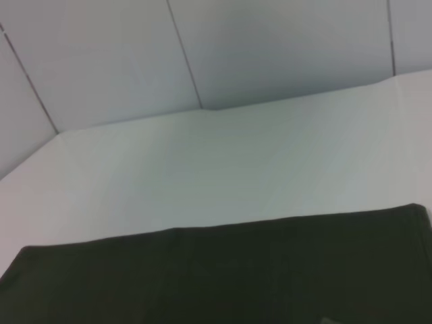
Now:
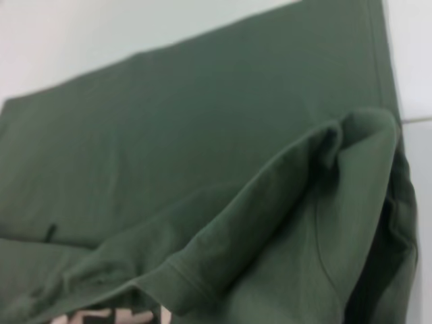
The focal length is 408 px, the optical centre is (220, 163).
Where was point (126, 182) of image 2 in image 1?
out of view
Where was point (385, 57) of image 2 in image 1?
out of view
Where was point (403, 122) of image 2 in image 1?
out of view
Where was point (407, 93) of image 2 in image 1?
out of view
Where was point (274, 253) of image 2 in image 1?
out of view
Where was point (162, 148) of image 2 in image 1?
out of view
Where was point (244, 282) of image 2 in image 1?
out of view
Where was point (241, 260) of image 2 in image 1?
out of view
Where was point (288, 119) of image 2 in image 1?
out of view
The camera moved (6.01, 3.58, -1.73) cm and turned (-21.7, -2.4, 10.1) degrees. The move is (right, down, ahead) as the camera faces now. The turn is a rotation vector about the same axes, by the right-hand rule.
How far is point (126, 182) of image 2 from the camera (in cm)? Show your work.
Same point in image 1: out of view, so can't triangulate
Depth ≈ 41.0 cm
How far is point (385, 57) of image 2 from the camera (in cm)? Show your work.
Same point in image 1: out of view, so can't triangulate
Depth ≈ 35.8 cm
